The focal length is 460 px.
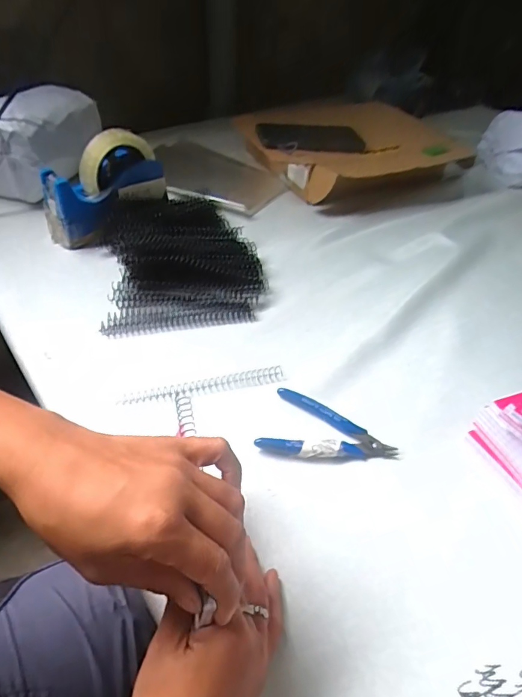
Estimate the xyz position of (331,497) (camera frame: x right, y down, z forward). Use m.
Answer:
(0.059, 0.124, 0.379)

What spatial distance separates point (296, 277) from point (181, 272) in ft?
0.480

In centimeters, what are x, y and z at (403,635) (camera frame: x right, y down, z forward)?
(9.7, 19.5, 31.0)

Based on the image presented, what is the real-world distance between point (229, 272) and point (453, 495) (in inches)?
13.23

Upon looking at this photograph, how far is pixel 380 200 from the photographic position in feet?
2.514

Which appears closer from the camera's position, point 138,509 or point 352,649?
point 138,509

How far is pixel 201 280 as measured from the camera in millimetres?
538

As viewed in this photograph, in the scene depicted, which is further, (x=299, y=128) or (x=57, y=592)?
(x=299, y=128)

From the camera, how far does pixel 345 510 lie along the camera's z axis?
1.221 feet

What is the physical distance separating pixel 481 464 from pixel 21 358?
1.498 ft

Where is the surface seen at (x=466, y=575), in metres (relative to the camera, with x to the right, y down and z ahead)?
(0.156, 0.171, 0.344)

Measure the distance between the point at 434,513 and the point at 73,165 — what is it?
661mm

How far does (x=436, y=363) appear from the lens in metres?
0.495

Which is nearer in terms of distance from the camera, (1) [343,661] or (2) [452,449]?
(1) [343,661]

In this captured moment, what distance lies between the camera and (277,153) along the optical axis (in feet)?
2.300

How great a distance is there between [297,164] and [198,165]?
0.220 meters

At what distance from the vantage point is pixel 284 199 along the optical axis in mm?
734

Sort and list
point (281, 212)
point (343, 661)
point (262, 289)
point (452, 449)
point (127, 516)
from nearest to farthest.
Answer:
point (127, 516) → point (343, 661) → point (452, 449) → point (262, 289) → point (281, 212)

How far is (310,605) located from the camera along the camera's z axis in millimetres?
320

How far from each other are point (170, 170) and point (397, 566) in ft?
2.396

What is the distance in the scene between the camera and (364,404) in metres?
0.448

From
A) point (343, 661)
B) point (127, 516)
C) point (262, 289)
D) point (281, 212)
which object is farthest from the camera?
point (281, 212)

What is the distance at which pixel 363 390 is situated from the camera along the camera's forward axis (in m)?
0.462
